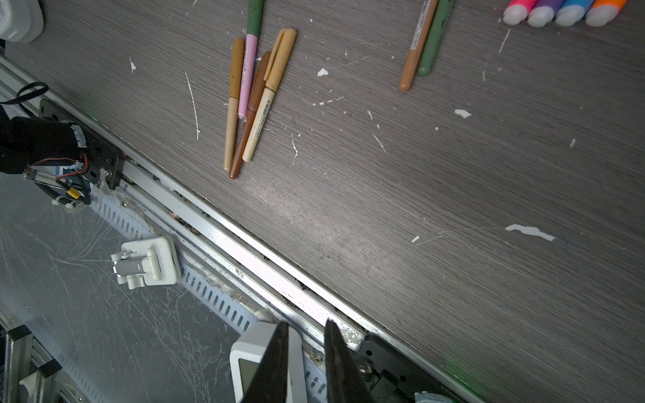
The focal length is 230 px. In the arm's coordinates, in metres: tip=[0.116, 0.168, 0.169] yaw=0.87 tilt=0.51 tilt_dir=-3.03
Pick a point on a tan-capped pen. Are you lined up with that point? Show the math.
Tan-capped pen: pixel (238, 45)
Going straight down, the gripper lands at: (362, 235)
Gap right in the image ~ -0.136 m
Gap up in the image ~ 0.194 m
Image right, in the arm's axes = (cos(yaw), sin(yaw)) = (cos(0.87), sin(0.87)) = (0.645, 0.764)
Image up, in the arm's axes = (-sin(yaw), cos(yaw)) = (-0.764, 0.645)
Move = gap right * image right + gap up * image up = -0.136 * (0.645, 0.764) + 0.194 * (-0.764, 0.645) = (-0.236, 0.021) m
Target = tip + move = (0.116, 0.168) + (-0.236, 0.021) = (-0.120, 0.189) m
Length of the move = sqrt((-0.236)**2 + 0.021**2) = 0.237 m
Lined up (within 0.02 m)? 0.237 >= 0.02, so no
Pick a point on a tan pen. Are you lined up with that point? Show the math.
Tan pen: pixel (422, 23)
Going straight down, the gripper lands at: (362, 235)
Gap right in the image ~ 0.047 m
Gap up in the image ~ 0.180 m
Image right, in the arm's axes = (cos(yaw), sin(yaw)) = (cos(0.87), sin(0.87)) = (0.645, 0.764)
Image up, in the arm's axes = (-sin(yaw), cos(yaw)) = (-0.764, 0.645)
Move = gap right * image right + gap up * image up = 0.047 * (0.645, 0.764) + 0.180 * (-0.764, 0.645) = (-0.107, 0.152) m
Target = tip + move = (0.116, 0.168) + (-0.107, 0.152) = (0.009, 0.320) m
Length of the move = sqrt((-0.107)**2 + 0.152**2) = 0.186 m
Lined up (within 0.02 m)? 0.186 >= 0.02, so no
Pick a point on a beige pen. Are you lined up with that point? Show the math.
Beige pen: pixel (283, 45)
Going straight down, the gripper lands at: (362, 235)
Gap right in the image ~ -0.082 m
Gap up in the image ~ 0.184 m
Image right, in the arm's axes = (cos(yaw), sin(yaw)) = (cos(0.87), sin(0.87)) = (0.645, 0.764)
Image up, in the arm's axes = (-sin(yaw), cos(yaw)) = (-0.764, 0.645)
Move = gap right * image right + gap up * image up = -0.082 * (0.645, 0.764) + 0.184 * (-0.764, 0.645) = (-0.193, 0.056) m
Target = tip + move = (0.116, 0.168) + (-0.193, 0.056) = (-0.077, 0.224) m
Length of the move = sqrt((-0.193)**2 + 0.056**2) = 0.201 m
Lined up (within 0.02 m)? 0.201 >= 0.02, so no
